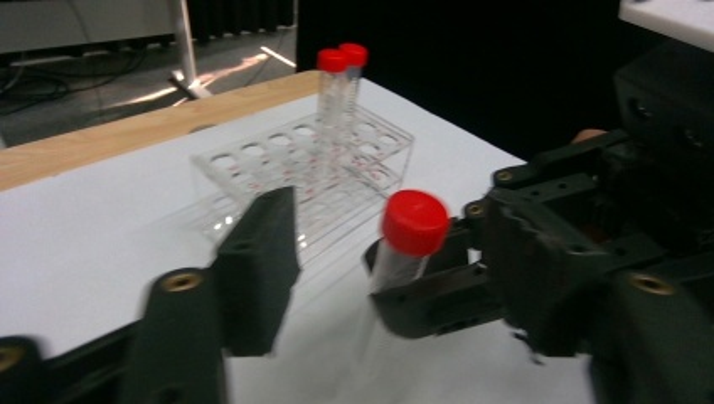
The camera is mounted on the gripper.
The glossy red ribbed cap at [415, 219] is roughly 20 millimeters across.
The glossy red ribbed cap at [415, 219] appears at a camera distance of 110 millimeters.
